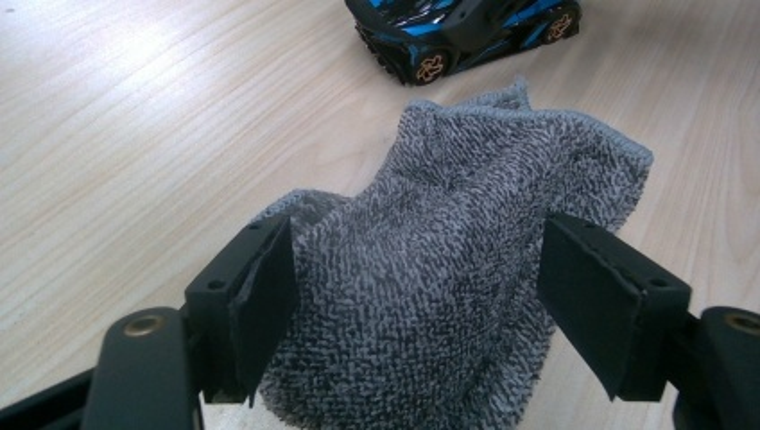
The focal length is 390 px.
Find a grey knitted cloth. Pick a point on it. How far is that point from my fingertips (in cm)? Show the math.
Where the fingertips would meet: at (413, 241), depth ≈ 11.4 cm
Grey knitted cloth: at (413, 352), depth ≈ 8.9 cm
Ahead = object depth − fingertip depth = 8.9 − 11.4 = -2.5 cm
Right of the fingertips ≈ -0.2 cm
Down from the fingertips ≈ 2.4 cm
Distance = √(ahead² + right² + down²) = √((-2.5)² + (-0.2)² + 2.4²) = 3.5 cm
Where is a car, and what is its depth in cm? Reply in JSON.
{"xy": [431, 38], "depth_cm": 19.4}
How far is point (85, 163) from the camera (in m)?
0.180
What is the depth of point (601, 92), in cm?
22.2
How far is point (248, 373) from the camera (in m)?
0.071
